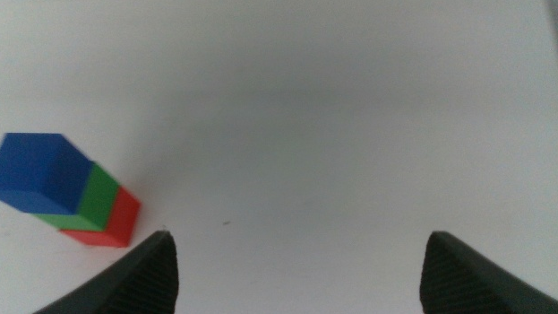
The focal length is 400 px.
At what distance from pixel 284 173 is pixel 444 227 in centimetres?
17.1

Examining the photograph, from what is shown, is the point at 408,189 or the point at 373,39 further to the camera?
the point at 373,39

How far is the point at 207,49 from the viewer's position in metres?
0.550

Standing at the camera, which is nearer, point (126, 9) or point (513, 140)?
point (513, 140)

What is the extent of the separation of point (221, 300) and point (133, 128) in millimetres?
237

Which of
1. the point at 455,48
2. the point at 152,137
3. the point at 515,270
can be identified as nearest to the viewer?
the point at 515,270

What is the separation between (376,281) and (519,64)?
1.068 ft

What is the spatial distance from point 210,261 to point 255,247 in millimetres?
48

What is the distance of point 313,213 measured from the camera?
16.62 inches

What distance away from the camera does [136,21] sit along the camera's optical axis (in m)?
0.585

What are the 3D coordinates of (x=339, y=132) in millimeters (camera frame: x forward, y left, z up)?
(469, -69, 28)

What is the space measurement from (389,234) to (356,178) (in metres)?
0.068

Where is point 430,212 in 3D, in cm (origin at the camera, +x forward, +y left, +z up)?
(41.4, -15.3, -5.6)

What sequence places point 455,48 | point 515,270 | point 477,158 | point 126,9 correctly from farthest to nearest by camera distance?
point 126,9, point 455,48, point 477,158, point 515,270

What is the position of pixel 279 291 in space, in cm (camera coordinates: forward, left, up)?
(38.6, -0.1, -12.8)

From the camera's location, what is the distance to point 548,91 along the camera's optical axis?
0.476 metres

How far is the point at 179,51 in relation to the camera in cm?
55.2

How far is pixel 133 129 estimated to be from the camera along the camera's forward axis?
19.42 inches

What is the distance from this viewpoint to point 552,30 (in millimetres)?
527

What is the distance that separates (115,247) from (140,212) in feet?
0.141

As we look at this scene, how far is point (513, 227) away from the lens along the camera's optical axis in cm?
39.9

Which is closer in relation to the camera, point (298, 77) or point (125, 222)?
point (125, 222)

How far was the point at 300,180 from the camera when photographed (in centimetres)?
44.2
